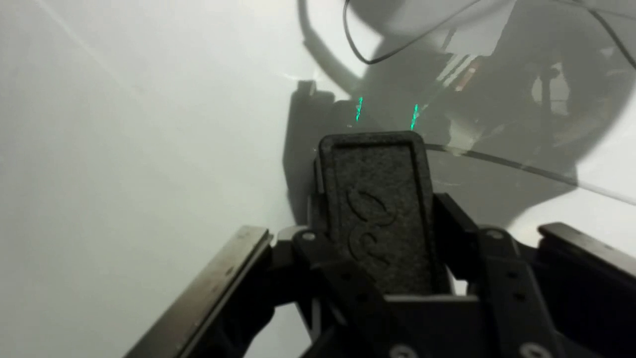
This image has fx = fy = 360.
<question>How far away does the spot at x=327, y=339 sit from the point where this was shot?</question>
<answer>Approx. 8.3cm.</answer>
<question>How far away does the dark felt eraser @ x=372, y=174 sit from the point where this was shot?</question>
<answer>Approx. 16.4cm.</answer>
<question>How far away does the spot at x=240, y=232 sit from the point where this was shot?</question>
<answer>Approx. 11.9cm.</answer>
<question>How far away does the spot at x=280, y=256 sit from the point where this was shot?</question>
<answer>Approx. 11.9cm.</answer>
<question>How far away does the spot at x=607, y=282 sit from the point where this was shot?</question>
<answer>Approx. 10.1cm.</answer>
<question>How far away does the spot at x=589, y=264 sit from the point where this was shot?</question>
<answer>Approx. 10.8cm.</answer>
